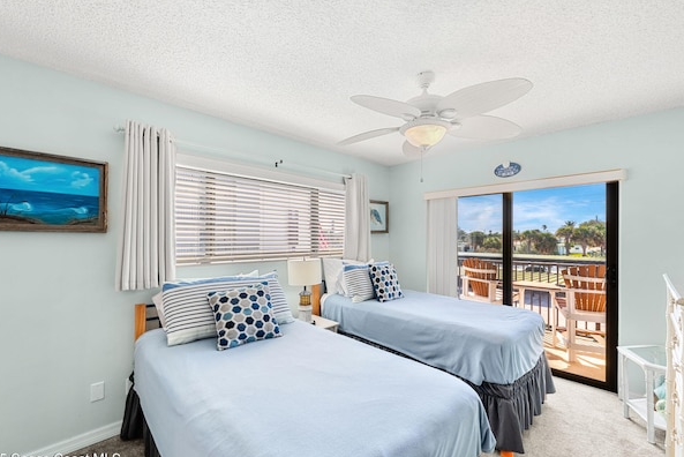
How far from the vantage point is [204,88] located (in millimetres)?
2255

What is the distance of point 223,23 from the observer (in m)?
1.59

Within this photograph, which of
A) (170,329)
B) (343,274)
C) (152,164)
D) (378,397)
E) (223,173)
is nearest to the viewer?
(378,397)

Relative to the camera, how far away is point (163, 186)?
92.1 inches

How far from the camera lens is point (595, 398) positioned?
2809 mm

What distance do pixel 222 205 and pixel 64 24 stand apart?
1532 mm

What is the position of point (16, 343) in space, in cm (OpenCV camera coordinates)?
(-201, 71, 183)

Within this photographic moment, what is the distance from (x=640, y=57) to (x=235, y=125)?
2965mm

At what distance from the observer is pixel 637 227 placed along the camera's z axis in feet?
9.29

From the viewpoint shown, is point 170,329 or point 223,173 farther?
point 223,173

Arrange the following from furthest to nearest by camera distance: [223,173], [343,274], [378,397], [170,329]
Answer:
1. [343,274]
2. [223,173]
3. [170,329]
4. [378,397]

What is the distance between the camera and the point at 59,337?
1967mm

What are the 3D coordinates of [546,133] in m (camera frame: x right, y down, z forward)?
(2.11, -0.99, 3.29)

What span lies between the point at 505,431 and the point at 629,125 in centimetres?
284

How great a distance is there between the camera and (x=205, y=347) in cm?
188

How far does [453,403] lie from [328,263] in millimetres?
2372

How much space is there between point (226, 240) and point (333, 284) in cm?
131

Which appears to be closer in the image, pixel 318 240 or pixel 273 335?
pixel 273 335

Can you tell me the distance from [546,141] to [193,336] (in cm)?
374

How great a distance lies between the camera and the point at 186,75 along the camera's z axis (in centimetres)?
208

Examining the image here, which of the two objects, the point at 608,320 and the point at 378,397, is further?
the point at 608,320

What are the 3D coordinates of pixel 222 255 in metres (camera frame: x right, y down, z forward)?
(-1.10, 0.25, 2.79)

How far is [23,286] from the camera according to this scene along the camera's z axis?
186 centimetres
